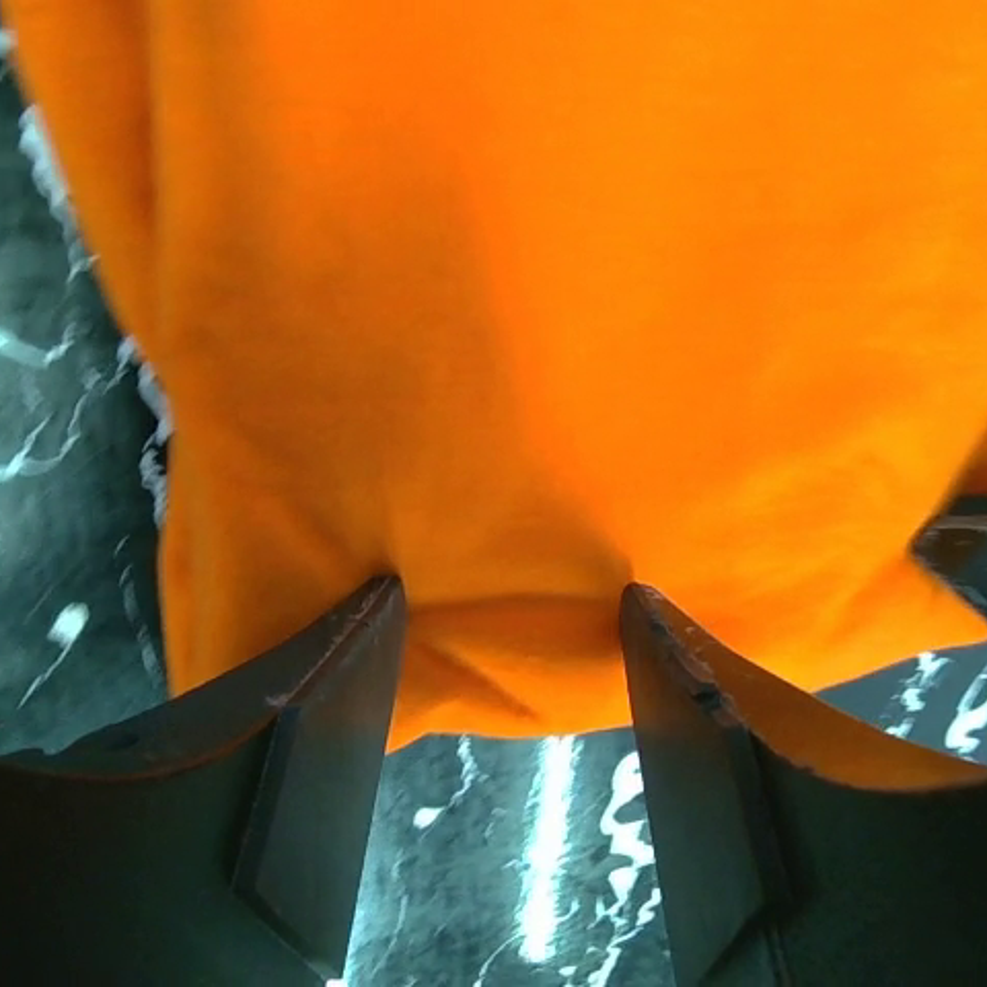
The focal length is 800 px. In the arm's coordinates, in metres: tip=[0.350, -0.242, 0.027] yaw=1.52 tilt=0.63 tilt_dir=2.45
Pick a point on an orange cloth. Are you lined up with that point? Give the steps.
Orange cloth: pixel (527, 307)
Going straight down, the gripper lands at: (497, 596)
Error right in the picture: about 0.003 m
Error up in the picture: about 0.054 m
Picture right, in the arm's axes = (cos(yaw), sin(yaw)) = (cos(1.52), sin(1.52)) = (0.051, 0.999)
Picture up, in the arm's axes = (-sin(yaw), cos(yaw)) = (-0.999, 0.051)
Move = error right * picture right + error up * picture up = 0.003 * (0.051, 0.999) + 0.054 * (-0.999, 0.051) = (-0.054, 0.006) m
Target = tip + move = (0.350, -0.242) + (-0.054, 0.006) = (0.296, -0.236) m
Length of the move = sqrt((-0.054)^2 + 0.006^2) = 0.054 m
Lined up (within 0.02 m)? 0.054 >= 0.02, so no
